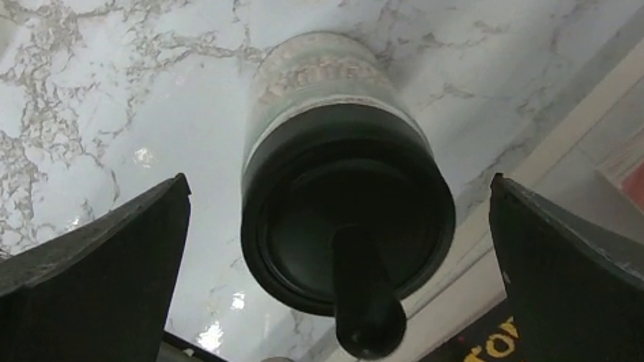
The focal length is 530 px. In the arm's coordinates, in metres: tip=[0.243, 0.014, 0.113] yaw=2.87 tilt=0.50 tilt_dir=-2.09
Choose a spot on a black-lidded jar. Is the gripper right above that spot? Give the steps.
Black-lidded jar: pixel (327, 82)
Where the gripper would land: (337, 192)
Gap right in the image ≈ 0.002 m
Gap up in the image ≈ 0.019 m
Image right, in the arm's axes = (cos(yaw), sin(yaw)) = (cos(2.87), sin(2.87)) = (-0.963, 0.268)
Image up, in the arm's axes = (-sin(yaw), cos(yaw)) = (-0.268, -0.963)
Move = gap right × image right + gap up × image up = 0.002 × (-0.963, 0.268) + 0.019 × (-0.268, -0.963) = (-0.007, -0.018) m
Goal = tip + move = (0.243, 0.014) + (-0.007, -0.018) = (0.236, -0.004) m
Distance to move = √((-0.007)² + (-0.018)²) = 0.019 m
Lined up (within 0.02 m)? 0.019 < 0.02, so yes
